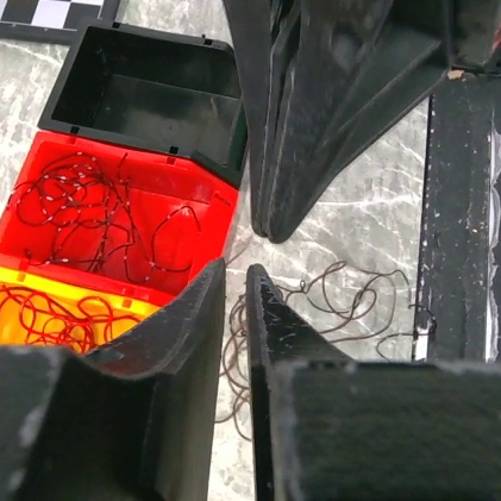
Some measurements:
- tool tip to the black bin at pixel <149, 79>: 0.40 m
